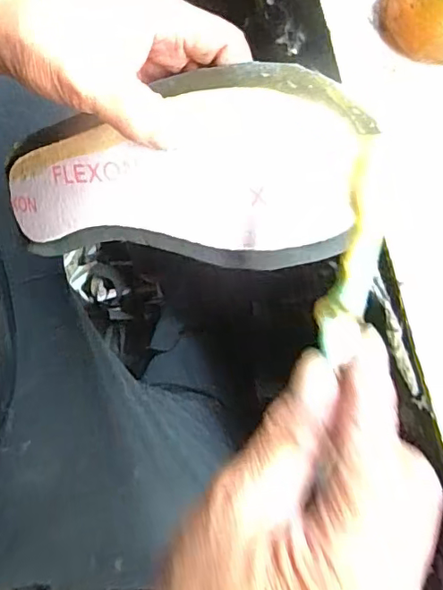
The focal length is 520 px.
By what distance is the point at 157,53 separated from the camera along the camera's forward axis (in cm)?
24.5

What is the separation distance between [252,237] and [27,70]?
0.466ft

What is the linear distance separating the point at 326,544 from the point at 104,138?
7.97 inches

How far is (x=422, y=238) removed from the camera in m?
0.35

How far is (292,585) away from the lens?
21.3 cm

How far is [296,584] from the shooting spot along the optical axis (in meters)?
0.21

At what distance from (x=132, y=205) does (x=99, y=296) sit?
0.66m

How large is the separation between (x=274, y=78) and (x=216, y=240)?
90 millimetres

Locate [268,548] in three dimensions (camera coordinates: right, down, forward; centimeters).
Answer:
(1.3, 8.1, 22.0)

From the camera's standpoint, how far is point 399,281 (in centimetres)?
33.7

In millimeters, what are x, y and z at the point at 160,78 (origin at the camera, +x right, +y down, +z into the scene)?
(-33, -121, 265)

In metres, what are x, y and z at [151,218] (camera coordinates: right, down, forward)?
(-0.041, -0.047, 0.292)

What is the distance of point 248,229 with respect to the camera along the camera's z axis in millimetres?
276

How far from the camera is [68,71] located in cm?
22.0

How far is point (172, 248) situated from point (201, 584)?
14.8 centimetres

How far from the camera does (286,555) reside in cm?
21.7

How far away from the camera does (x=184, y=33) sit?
0.769ft
